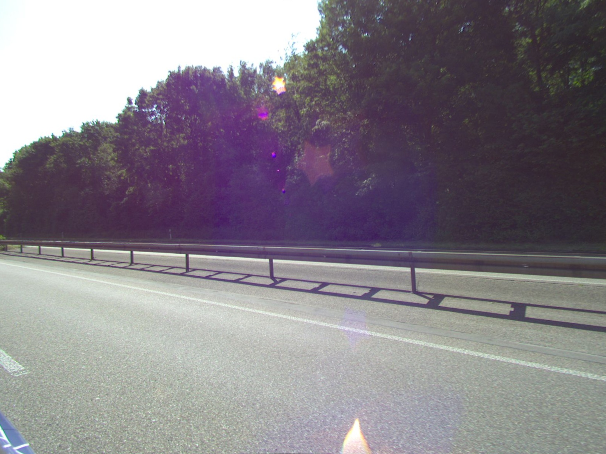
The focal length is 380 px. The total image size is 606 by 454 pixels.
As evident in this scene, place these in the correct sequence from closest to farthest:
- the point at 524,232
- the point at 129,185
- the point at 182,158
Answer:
the point at 524,232 → the point at 182,158 → the point at 129,185

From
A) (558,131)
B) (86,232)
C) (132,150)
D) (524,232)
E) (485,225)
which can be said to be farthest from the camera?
(86,232)

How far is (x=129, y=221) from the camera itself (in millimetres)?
48504

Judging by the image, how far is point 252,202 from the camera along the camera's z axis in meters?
33.3

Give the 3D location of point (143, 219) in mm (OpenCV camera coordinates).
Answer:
(-19756, -890, 46156)

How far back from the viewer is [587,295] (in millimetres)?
6793

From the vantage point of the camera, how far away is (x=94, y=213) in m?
53.9

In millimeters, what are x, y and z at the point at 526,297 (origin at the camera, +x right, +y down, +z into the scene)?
(3928, 1207, 6797)

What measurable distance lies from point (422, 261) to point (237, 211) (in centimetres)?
2877

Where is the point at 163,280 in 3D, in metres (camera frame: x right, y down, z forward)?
(-4.12, 1.55, 10.99)

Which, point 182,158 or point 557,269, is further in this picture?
point 182,158

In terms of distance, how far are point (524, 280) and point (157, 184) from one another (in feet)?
136

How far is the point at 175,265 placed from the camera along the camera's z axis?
45.3 feet

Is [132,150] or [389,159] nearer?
[389,159]

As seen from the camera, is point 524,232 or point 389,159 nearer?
point 524,232

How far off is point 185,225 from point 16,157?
174 feet

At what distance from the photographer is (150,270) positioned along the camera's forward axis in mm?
13348

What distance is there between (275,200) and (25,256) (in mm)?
17580

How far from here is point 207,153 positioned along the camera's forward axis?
4395 cm

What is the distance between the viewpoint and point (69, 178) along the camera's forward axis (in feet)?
207

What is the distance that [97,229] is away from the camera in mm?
54587

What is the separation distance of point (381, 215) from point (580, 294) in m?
20.1

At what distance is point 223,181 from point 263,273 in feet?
93.9
